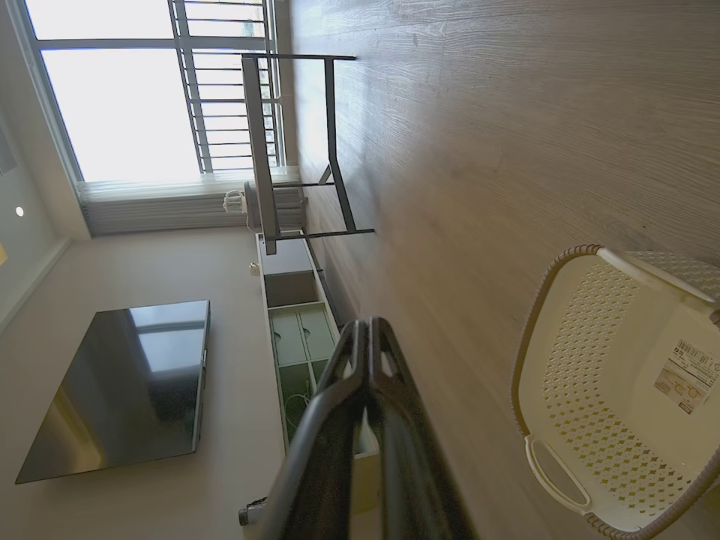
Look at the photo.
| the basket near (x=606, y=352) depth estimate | 0.47 m |
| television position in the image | (x=118, y=391) |
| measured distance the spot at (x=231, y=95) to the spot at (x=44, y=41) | 1.46 m |
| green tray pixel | not in the image |
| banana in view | false |
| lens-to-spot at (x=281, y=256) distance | 2.44 m |
